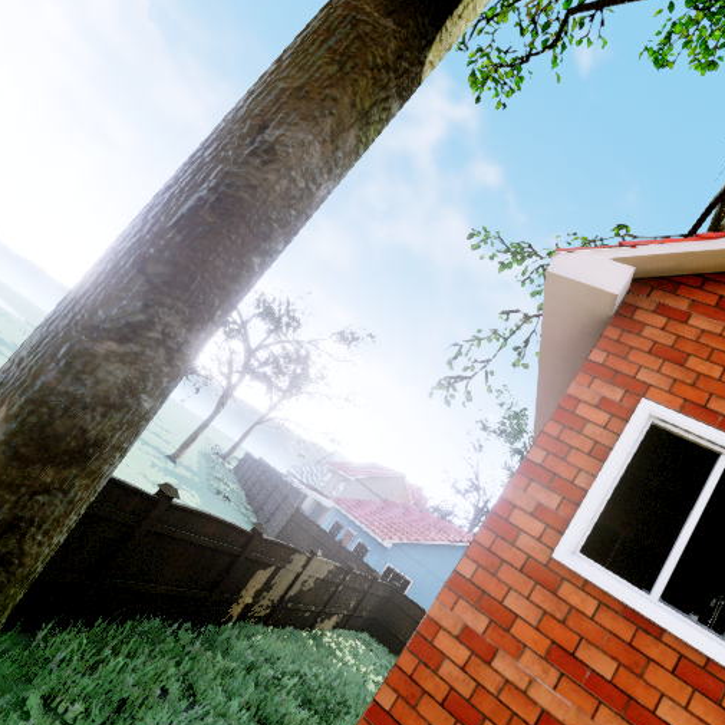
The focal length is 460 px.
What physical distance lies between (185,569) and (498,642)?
23.6 feet

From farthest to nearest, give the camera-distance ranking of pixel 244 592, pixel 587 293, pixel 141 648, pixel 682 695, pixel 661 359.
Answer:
1. pixel 244 592
2. pixel 141 648
3. pixel 587 293
4. pixel 661 359
5. pixel 682 695

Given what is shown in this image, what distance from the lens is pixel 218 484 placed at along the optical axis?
3210 centimetres

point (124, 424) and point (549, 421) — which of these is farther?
point (549, 421)

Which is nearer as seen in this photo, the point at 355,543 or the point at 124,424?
the point at 124,424

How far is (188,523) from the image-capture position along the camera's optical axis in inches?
313

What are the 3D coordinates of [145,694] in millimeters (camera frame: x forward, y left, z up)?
(6665, 3243, -4992)

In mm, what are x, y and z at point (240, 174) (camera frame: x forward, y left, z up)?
(1947, 487, 748)

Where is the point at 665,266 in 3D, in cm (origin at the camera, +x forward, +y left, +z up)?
(377, -252, 78)

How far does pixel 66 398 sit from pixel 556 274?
357cm

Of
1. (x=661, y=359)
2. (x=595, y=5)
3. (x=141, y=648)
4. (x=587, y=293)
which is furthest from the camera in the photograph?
(x=141, y=648)

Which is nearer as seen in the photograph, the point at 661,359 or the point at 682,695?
the point at 682,695

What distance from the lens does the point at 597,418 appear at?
343 cm

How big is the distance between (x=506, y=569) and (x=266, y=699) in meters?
7.81

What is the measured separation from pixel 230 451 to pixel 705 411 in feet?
169

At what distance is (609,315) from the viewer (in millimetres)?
3836

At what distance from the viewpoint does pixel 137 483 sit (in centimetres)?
1768

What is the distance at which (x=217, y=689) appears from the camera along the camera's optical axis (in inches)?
294

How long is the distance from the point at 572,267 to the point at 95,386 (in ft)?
11.7

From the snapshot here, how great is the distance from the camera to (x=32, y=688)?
540cm

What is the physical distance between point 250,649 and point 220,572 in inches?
86.1

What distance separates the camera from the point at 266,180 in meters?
1.97

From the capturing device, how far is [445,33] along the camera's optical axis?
235 centimetres
